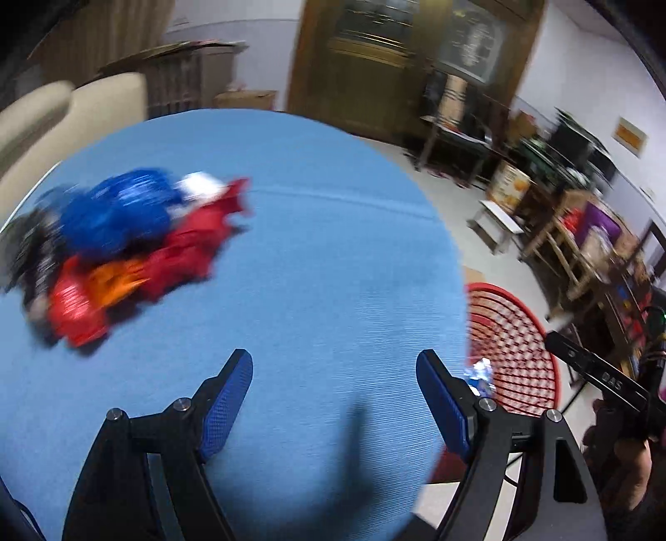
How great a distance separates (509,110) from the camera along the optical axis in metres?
1.706

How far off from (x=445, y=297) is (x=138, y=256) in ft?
0.872

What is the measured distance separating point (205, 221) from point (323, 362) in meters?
0.141

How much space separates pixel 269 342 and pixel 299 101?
8.515 feet

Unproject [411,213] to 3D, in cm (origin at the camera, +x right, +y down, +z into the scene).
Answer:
(10.3, -9.4, 31.2)

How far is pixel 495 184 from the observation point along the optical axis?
1847 millimetres

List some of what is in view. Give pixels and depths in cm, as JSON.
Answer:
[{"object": "blue-covered table", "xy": [312, 271], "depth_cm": 21.8}]

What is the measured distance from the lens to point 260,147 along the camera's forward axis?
1.195 feet

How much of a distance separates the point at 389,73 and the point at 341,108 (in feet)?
2.018

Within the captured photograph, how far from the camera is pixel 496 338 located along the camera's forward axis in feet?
1.221

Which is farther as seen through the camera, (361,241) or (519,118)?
(519,118)

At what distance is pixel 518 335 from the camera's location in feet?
1.115

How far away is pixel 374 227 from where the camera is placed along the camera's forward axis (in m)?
0.275

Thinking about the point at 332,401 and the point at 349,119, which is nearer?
the point at 332,401

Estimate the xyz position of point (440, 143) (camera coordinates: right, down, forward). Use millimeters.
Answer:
(1120, -1470, 2187)

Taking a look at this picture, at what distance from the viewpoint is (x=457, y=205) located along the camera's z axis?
1.743m

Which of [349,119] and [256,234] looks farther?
[349,119]

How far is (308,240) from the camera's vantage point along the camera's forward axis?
9.46 inches
